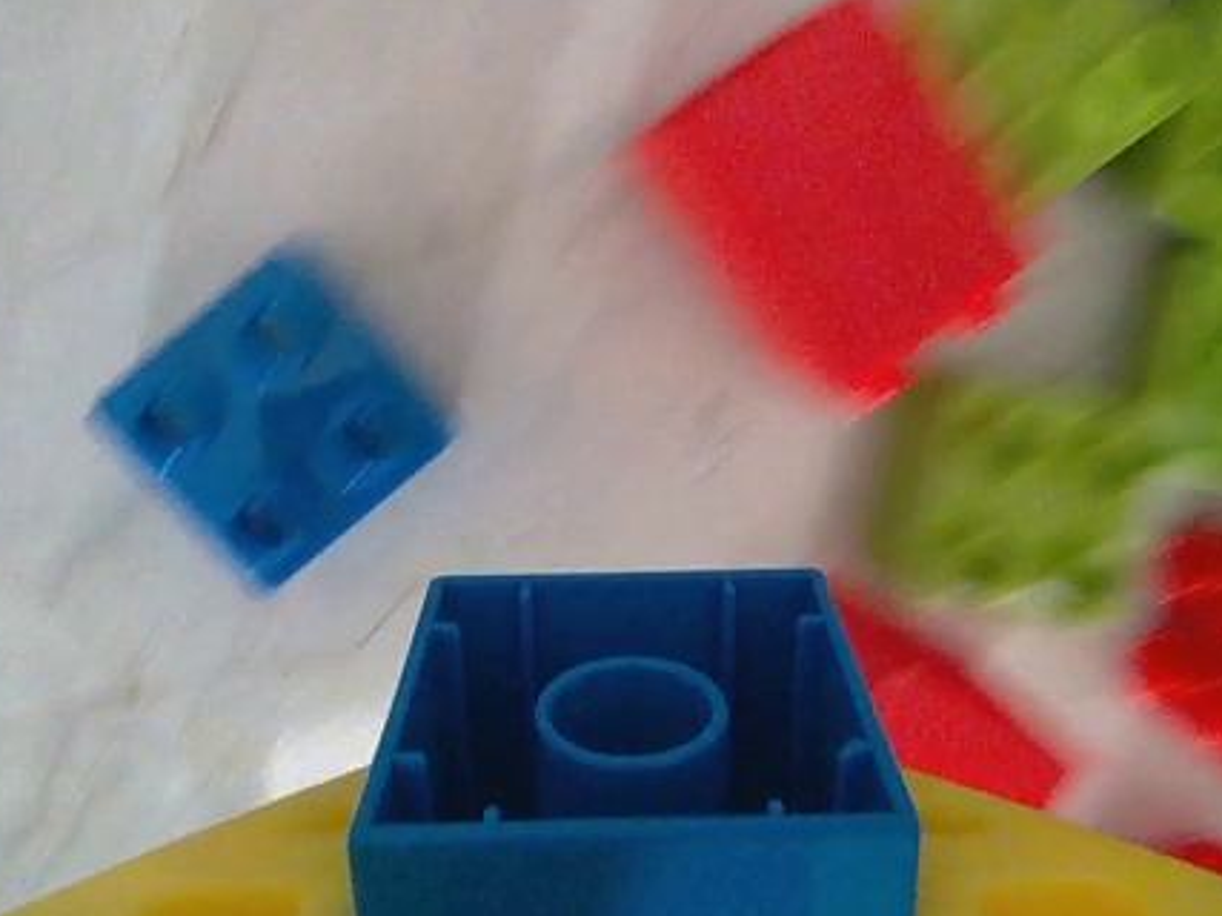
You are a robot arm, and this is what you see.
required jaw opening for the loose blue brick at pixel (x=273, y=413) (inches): 1.2
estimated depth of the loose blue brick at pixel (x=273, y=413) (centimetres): 13.3
